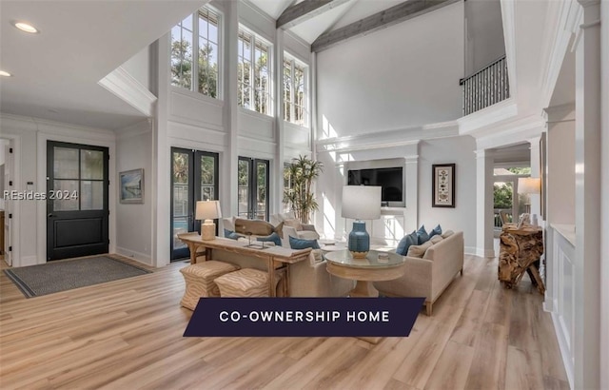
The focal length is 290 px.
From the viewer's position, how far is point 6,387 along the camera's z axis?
1939 millimetres

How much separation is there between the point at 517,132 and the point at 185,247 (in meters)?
6.43

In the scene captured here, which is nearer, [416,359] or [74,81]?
[416,359]

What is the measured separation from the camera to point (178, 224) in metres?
5.62

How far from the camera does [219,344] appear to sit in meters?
2.50

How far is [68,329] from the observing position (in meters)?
2.75

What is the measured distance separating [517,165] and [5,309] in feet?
36.8

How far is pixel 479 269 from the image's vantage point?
496 cm

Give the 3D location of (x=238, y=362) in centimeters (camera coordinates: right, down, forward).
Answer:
(-50, 128, 223)

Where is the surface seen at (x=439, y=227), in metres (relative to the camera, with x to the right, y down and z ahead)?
(1.97, 0.48, 4.27)

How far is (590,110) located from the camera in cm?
151

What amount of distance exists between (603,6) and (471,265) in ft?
15.4

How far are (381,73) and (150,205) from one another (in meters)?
6.26

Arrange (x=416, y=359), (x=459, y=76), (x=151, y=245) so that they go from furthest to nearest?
(x=459, y=76)
(x=151, y=245)
(x=416, y=359)

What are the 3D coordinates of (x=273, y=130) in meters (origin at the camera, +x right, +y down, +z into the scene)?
(-0.80, -1.67, 7.60)

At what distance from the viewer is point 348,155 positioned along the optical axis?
26.5 feet

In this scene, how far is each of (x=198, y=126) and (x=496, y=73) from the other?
5.62m

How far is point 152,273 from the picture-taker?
4656 mm

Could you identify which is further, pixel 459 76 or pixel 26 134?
pixel 459 76

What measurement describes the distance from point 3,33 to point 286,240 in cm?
374

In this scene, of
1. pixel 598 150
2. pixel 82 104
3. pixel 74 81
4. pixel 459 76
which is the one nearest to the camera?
pixel 598 150

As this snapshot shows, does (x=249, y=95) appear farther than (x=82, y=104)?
Yes

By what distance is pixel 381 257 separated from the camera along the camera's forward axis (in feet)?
9.14
